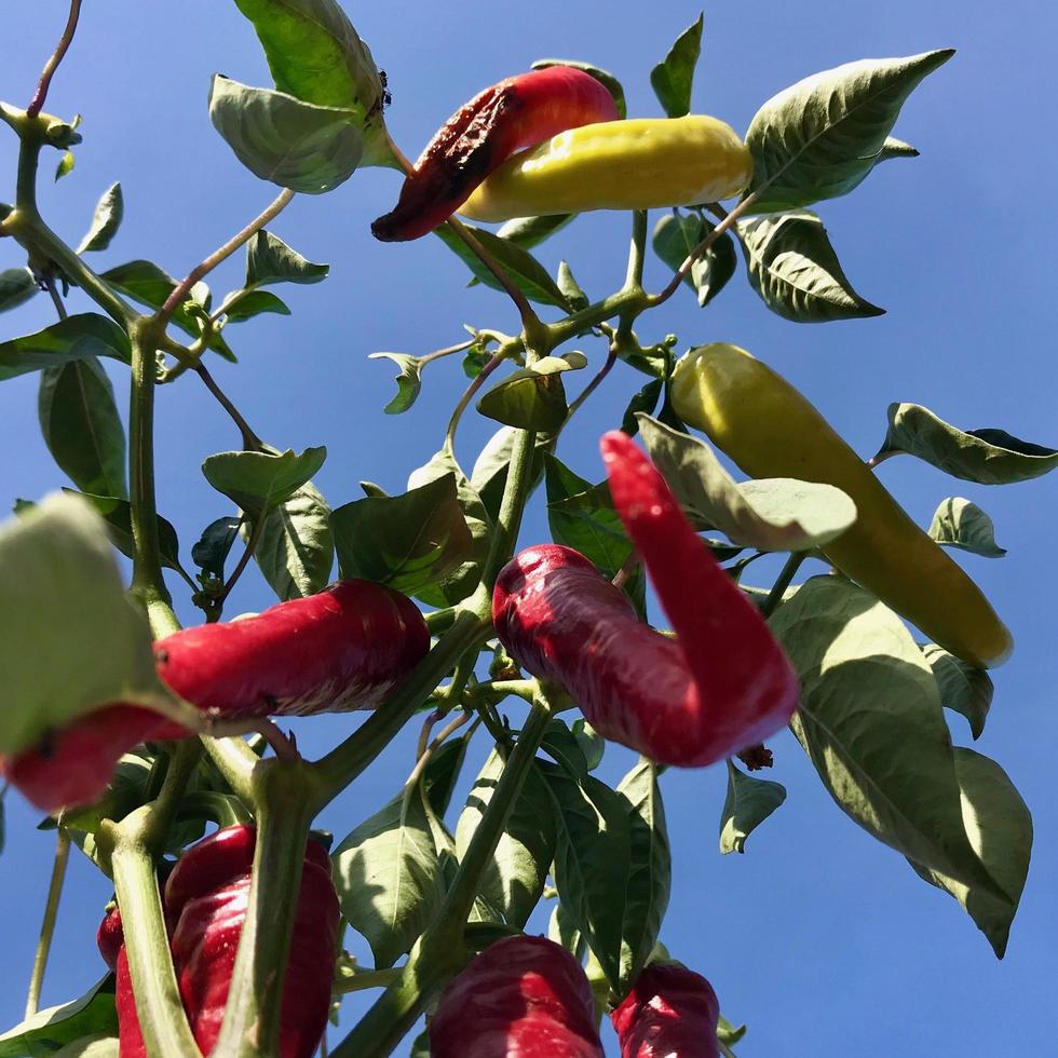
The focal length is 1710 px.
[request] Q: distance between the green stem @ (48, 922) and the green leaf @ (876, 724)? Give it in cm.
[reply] 23 centimeters
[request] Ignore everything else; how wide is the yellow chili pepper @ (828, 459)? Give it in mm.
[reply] 25 millimeters
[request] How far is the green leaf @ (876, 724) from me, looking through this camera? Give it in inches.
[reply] 15 inches
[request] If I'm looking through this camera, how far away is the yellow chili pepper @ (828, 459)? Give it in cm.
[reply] 44 centimeters
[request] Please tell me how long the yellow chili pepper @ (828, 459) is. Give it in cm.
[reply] 11 centimeters
